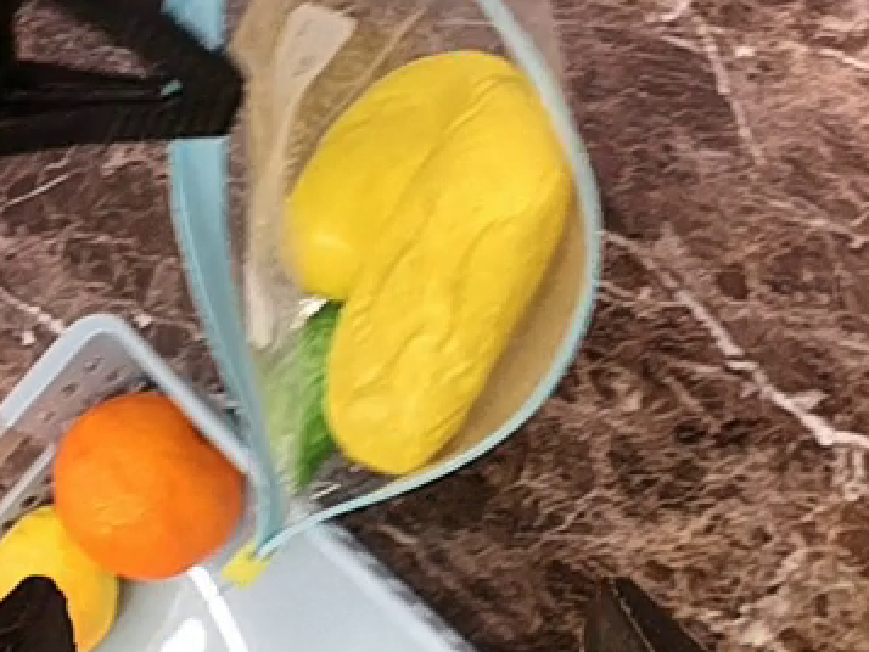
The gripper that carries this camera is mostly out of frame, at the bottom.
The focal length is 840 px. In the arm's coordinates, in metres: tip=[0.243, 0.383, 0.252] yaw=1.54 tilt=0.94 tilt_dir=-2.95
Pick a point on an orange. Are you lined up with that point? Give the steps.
Orange: pixel (149, 499)
Spot straight below the gripper: (509, 595)
Gap right in the image ≈ -0.121 m
Gap up in the image ≈ 0.037 m
Image right, in the arm's axes = (cos(yaw), sin(yaw)) = (cos(1.54), sin(1.54)) = (0.031, 1.000)
Image up, in the arm's axes = (-sin(yaw), cos(yaw)) = (-1.000, 0.031)
Move = gap right × image right + gap up × image up = -0.121 × (0.031, 1.000) + 0.037 × (-1.000, 0.031) = (-0.041, -0.120) m
Target = tip + move = (0.243, 0.383) + (-0.041, -0.120) = (0.202, 0.263) m
Length of the move = √((-0.041)² + (-0.120)²) = 0.127 m
Lined up (within 0.02 m)? 0.127 ≥ 0.02, so no
